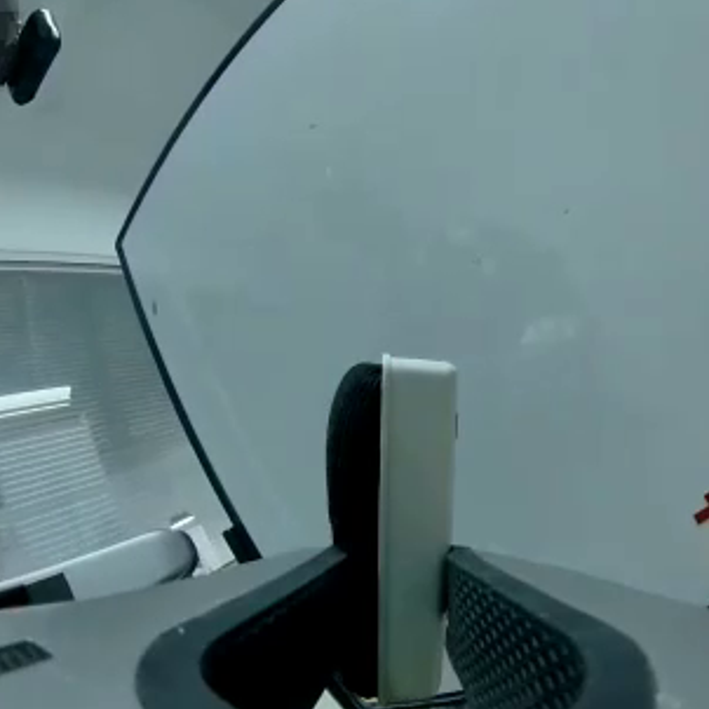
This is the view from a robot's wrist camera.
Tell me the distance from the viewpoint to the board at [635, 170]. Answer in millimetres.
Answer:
Its depth is about 199 mm.
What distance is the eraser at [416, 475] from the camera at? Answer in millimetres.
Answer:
It's roughly 103 mm from the lens.
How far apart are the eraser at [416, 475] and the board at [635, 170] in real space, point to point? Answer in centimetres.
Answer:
25.8 cm
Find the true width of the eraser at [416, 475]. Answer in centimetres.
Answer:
Best guess: 2.2 cm.
